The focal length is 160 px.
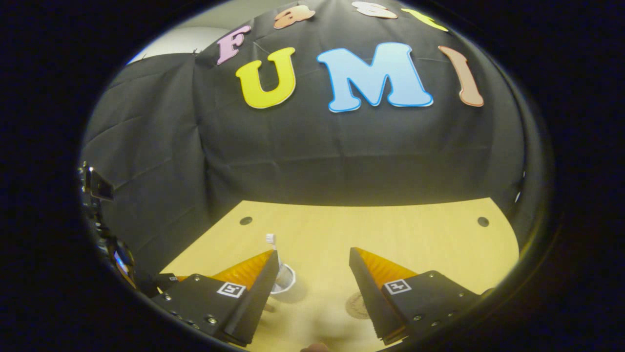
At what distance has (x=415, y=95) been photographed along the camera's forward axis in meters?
0.365

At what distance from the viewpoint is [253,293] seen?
7.0 centimetres

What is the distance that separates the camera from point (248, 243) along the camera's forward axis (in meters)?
0.427

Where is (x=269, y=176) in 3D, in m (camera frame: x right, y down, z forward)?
(-0.202, -0.020, 0.723)

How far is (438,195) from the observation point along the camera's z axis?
47.7 cm

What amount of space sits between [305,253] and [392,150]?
463mm

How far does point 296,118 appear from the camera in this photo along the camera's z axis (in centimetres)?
56.4

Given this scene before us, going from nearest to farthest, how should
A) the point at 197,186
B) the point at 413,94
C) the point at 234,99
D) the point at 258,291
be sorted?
the point at 258,291 < the point at 413,94 < the point at 234,99 < the point at 197,186

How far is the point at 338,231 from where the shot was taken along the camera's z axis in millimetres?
436

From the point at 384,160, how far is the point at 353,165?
0.395ft

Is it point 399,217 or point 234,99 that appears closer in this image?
point 399,217

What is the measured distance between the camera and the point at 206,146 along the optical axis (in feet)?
2.533

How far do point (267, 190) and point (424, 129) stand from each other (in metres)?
0.747

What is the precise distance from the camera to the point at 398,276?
0.081 m

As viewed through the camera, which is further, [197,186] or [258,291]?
[197,186]

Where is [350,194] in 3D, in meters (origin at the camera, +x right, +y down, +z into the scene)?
(0.154, 0.066, 0.628)

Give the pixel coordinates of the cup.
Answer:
(287, 281)

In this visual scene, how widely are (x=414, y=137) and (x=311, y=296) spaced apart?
596 millimetres
